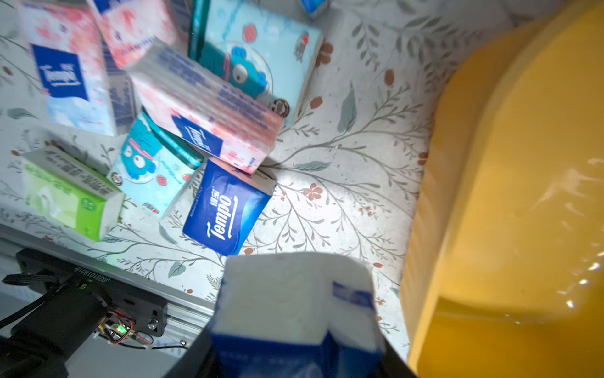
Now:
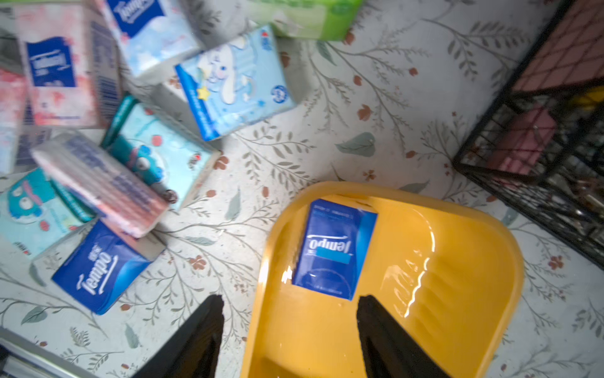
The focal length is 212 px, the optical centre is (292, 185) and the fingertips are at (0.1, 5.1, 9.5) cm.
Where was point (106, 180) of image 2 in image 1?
[212, 97]
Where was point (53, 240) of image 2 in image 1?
[173, 194]
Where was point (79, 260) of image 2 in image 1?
[202, 208]
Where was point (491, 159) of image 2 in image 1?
out of view
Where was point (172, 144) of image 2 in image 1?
[269, 31]
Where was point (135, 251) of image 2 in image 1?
[252, 187]
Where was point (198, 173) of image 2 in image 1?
[307, 66]
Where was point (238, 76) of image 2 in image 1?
out of view
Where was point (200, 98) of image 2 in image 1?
out of view
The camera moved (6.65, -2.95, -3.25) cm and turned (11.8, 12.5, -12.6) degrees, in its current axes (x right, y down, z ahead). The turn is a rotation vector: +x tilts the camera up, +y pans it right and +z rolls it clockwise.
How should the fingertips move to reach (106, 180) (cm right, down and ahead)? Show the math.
Same point in image 1: (212, 97)
Lens distortion: small
With the camera's turn undone = (212, 97) rotated by (-11.8, -12.5, 12.6) degrees = (180, 118)
Disparity in x = 180 - 106 = 74 px
Pixels from centre = 180 - 292 = -112 px
Depth = (focal length × move right - pixels from centre × move ahead) / disparity = (212 × 6.65 - (-112) × (-3.25)) / 74 = (1409.8 - 364) / 74 = 1045.8 / 74 = 14.1 cm
Right of the camera = (x - centre x) × depth / focal length = (106 - 292) × 14.1 / 212 = -12.4 cm
Down from the camera = (y - centre y) × depth / focal length = (180 - 185) × 14.1 / 212 = -0.3 cm
Offset = (right, down, depth) - fingertips = (-12.4, -0.3, 14.1) - (0.1, 5.1, 9.5) = (-12.5, -5.4, 4.6) cm
If I closed now, would that point be between the fingertips? no
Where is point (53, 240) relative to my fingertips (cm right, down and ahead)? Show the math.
Same point in image 1: (173, 194)
Lens distortion: small
With the camera's turn undone = (173, 194) rotated by (-11.8, -12.5, 12.6) degrees = (95, 206)
Disparity in x = 95 - 53 = 42 px
Pixels from centre = 95 - 292 = -197 px
Depth = (focal length × move right - pixels from centre × move ahead) / disparity = (212 × 6.65 - (-197) × (-3.25)) / 42 = (1409.8 - 640.25) / 42 = 769.55 / 42 = 18.3 cm
Right of the camera ≈ -20.7 cm
Down from the camera ≈ 4.5 cm
Offset = (right, down, depth) - fingertips = (-20.7, 4.5, 18.3) - (0.1, 5.1, 9.5) = (-20.8, -0.6, 8.8) cm
If I closed now, would that point be between the fingertips? no
